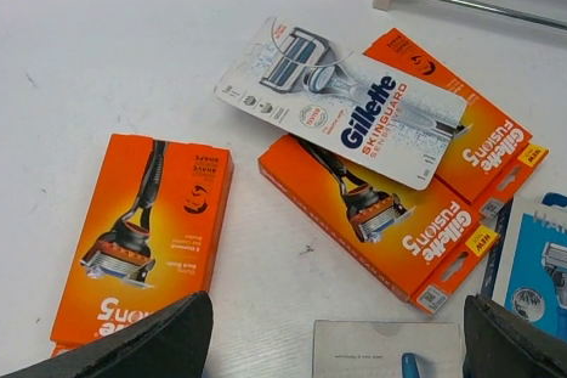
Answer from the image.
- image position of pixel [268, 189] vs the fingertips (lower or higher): higher
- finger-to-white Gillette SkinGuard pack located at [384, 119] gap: 29cm
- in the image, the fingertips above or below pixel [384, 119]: below
